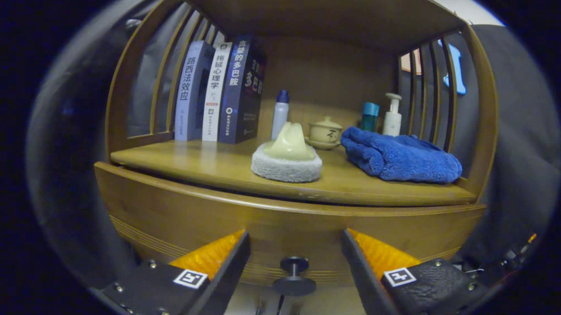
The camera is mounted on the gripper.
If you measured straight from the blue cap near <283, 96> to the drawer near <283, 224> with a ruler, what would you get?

33.7 centimeters

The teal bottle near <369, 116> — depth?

38.9 centimeters

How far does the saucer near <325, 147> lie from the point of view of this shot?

38.5 centimeters

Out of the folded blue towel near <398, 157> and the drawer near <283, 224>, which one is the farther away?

the folded blue towel

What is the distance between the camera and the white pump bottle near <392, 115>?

38.0 centimeters

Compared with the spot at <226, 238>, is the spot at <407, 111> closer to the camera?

no

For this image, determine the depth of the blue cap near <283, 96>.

39.2 centimeters

